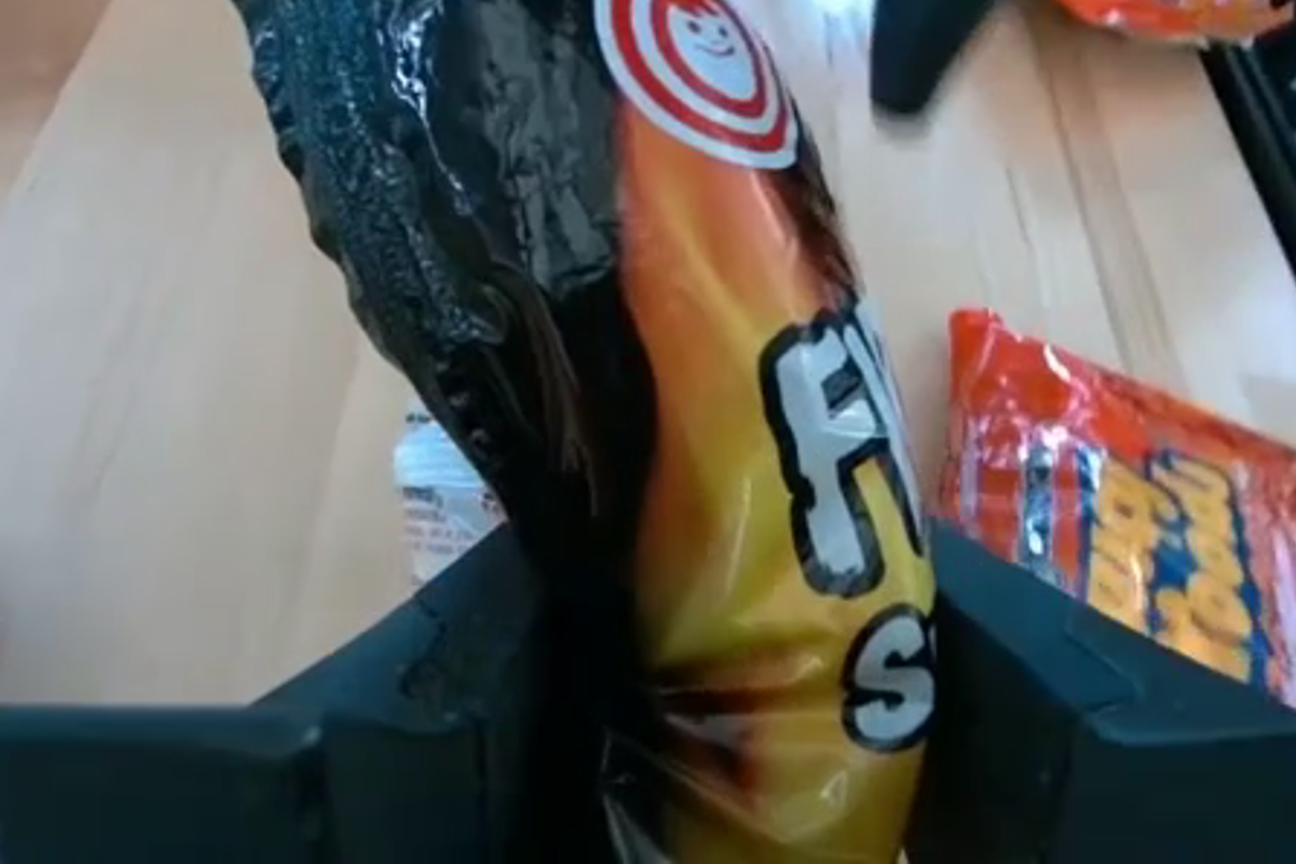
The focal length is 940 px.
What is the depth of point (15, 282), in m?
0.22
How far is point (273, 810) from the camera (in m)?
0.04
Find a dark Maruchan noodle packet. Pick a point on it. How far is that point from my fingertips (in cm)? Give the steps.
Where the fingertips would meet: at (707, 516), depth ≈ 11.0 cm
Dark Maruchan noodle packet: at (543, 143), depth ≈ 7.7 cm
Forward = object depth - fingertip depth = 7.7 - 11.0 = -3.3 cm
Right of the fingertips ≈ -1.6 cm
Down from the fingertips ≈ -3.6 cm
Total distance = √(forward² + right² + down²) = √((-3.3)² + (-1.6)² + (-3.6)²) = 5.1 cm
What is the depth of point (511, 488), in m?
0.08
